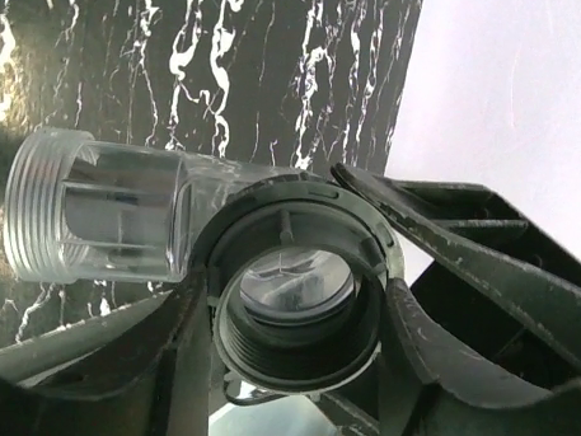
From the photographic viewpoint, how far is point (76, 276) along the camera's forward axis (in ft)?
0.556

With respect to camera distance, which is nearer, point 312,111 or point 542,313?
point 542,313

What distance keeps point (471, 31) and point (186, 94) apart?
506 mm

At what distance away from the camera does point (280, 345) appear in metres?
0.159

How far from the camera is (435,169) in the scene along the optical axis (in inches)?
29.32

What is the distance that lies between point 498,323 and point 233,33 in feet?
0.948

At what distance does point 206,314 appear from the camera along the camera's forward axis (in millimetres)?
121

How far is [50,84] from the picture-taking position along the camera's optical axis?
0.879 feet

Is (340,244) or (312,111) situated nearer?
(340,244)

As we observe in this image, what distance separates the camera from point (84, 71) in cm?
28.2

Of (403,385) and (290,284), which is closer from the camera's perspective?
(403,385)

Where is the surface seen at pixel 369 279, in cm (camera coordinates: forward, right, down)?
(14.8, 2.4, 1.8)

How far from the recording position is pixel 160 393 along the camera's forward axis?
0.080 metres

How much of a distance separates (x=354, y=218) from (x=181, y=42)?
0.239m

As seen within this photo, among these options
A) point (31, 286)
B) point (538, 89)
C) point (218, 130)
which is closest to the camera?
point (31, 286)

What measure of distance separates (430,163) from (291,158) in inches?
12.76

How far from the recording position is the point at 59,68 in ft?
0.884

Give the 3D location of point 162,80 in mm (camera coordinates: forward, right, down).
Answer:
(331, -85, -91)

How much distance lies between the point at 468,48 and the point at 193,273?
0.677m

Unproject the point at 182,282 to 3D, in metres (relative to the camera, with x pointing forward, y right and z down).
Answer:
(0.130, -0.028, 0.017)

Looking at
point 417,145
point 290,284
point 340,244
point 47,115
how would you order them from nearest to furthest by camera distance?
point 340,244 < point 290,284 < point 47,115 < point 417,145

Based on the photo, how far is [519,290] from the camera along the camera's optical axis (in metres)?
0.151
